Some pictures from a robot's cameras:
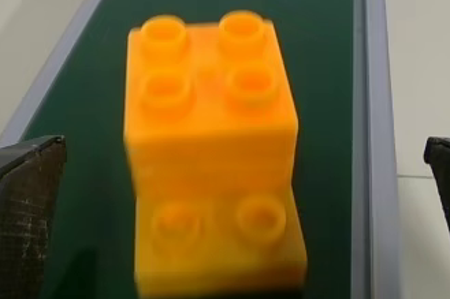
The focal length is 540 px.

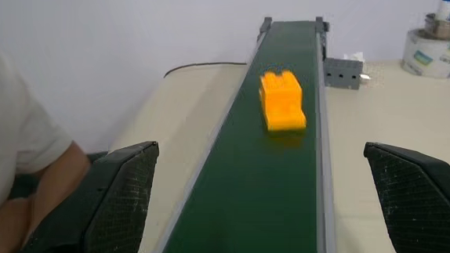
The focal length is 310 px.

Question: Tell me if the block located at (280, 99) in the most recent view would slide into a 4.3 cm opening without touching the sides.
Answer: yes

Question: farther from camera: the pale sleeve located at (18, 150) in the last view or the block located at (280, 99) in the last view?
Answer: Between the block located at (280, 99) in the last view and the pale sleeve located at (18, 150) in the last view, the one that lies farther from the camera is the pale sleeve.

